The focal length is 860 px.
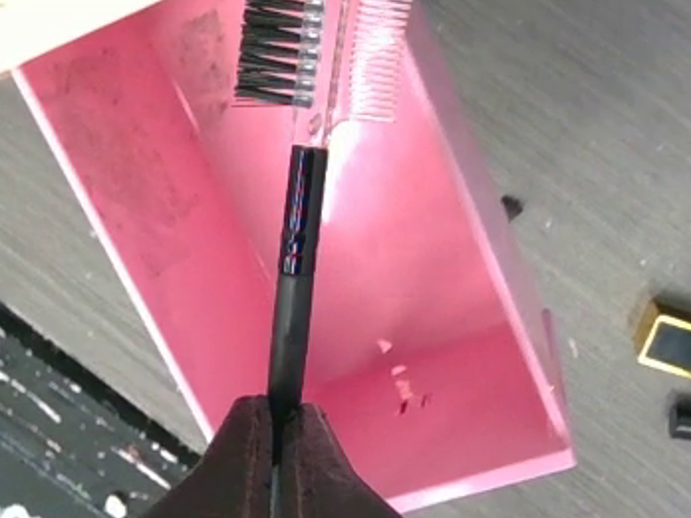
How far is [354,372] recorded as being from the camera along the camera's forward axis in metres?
0.24

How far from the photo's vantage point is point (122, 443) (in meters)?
0.47

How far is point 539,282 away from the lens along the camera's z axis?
40.4 cm

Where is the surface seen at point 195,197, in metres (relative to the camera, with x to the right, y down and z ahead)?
(-0.039, -0.016, 0.223)

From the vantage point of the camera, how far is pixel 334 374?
245mm

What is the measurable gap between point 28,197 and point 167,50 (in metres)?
0.23

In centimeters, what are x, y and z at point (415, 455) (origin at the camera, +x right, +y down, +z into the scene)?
(1.6, 4.5, 19.7)

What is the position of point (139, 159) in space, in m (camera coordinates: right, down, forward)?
(-0.049, -0.023, 0.203)

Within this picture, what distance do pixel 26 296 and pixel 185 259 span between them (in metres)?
0.28

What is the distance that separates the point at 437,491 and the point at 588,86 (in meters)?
0.24

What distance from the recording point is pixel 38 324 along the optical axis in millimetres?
458

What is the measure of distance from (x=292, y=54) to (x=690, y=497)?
0.37 meters

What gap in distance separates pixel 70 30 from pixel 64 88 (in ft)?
0.09

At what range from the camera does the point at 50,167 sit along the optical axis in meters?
0.43

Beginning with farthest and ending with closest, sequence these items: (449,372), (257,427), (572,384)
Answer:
1. (572,384)
2. (449,372)
3. (257,427)

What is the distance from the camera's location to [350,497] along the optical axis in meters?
0.10

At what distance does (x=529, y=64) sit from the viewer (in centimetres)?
37.6

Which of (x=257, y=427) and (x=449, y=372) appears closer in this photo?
(x=257, y=427)

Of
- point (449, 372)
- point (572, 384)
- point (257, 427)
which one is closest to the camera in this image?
point (257, 427)

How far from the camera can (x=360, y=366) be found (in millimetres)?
242

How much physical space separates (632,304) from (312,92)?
30.7cm

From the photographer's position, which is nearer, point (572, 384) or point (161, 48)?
point (161, 48)
